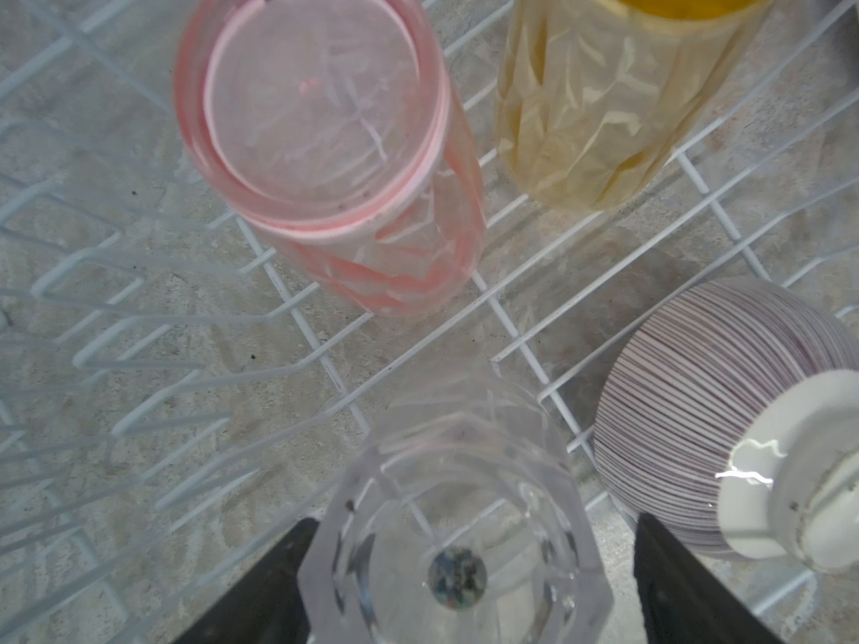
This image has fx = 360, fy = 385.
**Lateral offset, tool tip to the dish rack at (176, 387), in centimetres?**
16.0 centimetres to the left

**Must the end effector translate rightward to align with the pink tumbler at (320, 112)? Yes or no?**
No

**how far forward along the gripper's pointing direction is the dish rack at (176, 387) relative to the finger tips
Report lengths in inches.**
~4.1 inches

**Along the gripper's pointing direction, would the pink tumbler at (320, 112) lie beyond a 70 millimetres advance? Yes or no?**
No

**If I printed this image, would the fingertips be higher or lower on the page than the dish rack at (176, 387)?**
Lower

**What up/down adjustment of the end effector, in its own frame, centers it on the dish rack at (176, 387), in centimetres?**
2.7 centimetres down

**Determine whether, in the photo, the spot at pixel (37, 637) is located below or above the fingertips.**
Below

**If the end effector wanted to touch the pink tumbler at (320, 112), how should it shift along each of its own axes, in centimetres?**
3.5 centimetres to the left; 9.3 centimetres up; 3.8 centimetres forward

